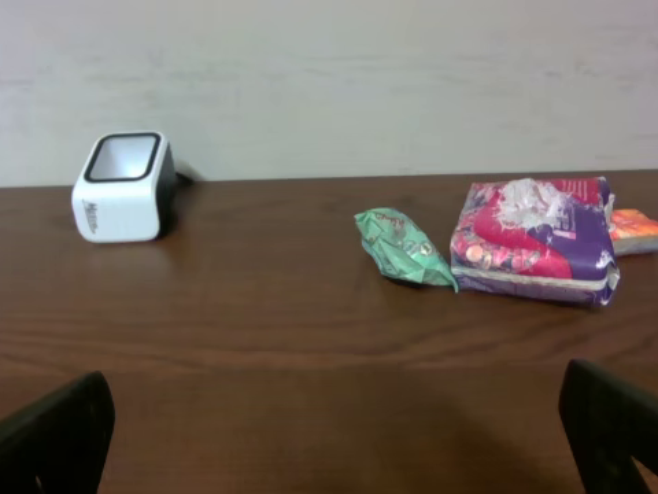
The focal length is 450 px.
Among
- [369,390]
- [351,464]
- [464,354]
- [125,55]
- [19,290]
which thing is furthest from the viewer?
[125,55]

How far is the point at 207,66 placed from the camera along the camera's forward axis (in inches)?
21.10

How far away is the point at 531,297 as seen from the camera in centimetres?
37.0

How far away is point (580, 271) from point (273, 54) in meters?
0.406

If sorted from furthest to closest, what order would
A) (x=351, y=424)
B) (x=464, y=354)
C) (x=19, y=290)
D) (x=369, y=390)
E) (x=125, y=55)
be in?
(x=125, y=55), (x=19, y=290), (x=464, y=354), (x=369, y=390), (x=351, y=424)

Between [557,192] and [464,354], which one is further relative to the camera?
[557,192]

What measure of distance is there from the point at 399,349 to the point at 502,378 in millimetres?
73

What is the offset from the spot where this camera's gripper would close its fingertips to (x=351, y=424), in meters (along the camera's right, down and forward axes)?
(0.015, 0.077, 0.183)

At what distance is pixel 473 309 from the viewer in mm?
369

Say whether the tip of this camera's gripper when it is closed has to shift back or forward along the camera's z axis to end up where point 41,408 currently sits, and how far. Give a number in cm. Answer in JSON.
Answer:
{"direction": "back", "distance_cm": 2.1}

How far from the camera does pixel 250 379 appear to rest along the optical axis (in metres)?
0.312

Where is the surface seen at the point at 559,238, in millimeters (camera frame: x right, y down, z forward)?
(185, -7, 356)

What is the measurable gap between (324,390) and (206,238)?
0.248 m

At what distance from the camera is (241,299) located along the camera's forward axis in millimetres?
389

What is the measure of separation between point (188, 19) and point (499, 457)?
529 millimetres

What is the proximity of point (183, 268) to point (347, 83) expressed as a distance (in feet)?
0.982

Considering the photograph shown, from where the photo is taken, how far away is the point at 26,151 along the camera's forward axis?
59.1 cm

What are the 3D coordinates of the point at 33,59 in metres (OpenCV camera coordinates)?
(-0.359, -0.227, 0.532)

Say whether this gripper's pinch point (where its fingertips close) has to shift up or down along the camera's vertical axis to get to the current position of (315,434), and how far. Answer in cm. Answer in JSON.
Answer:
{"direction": "down", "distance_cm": 8.1}

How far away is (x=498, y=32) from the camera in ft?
1.704

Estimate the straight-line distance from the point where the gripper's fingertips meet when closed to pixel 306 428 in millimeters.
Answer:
199

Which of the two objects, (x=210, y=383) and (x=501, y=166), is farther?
(x=501, y=166)

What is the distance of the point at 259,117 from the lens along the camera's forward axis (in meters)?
0.567

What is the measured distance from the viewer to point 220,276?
1.382 feet

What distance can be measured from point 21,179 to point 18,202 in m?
0.053

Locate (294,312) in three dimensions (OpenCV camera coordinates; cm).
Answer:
(-2.9, 5.4, 37.2)
